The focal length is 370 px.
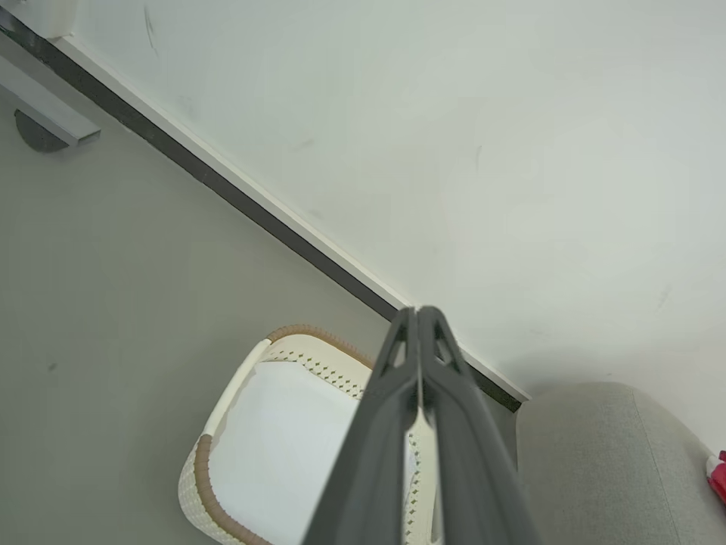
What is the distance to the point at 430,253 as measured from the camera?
673 mm

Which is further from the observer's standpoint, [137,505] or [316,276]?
[316,276]

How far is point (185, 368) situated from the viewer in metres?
0.513

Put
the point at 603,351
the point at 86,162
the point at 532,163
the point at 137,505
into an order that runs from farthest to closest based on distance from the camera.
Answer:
the point at 603,351 → the point at 86,162 → the point at 532,163 → the point at 137,505

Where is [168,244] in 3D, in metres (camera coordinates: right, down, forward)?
(-0.292, -0.041, 0.599)

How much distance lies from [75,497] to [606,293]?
0.792 metres

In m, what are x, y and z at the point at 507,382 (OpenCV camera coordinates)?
(0.336, 0.257, 0.817)

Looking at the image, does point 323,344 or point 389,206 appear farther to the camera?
point 389,206

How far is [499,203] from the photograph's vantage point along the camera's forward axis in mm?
582

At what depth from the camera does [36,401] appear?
41.0 cm

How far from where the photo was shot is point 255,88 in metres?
0.584

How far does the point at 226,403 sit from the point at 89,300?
27.6 centimetres

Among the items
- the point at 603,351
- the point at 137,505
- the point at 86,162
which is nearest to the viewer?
the point at 137,505

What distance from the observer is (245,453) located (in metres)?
0.402

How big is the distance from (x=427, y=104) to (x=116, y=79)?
489 millimetres

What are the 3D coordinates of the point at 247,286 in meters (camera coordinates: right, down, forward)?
(-0.188, 0.024, 0.639)

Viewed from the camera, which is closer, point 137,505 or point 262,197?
point 137,505

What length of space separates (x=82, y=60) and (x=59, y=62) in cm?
4.2

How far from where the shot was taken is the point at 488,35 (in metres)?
0.460

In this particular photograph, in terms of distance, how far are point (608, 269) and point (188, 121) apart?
0.750m

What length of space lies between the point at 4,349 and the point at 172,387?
16.9cm

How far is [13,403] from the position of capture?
15.67 inches

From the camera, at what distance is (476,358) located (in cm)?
79.1
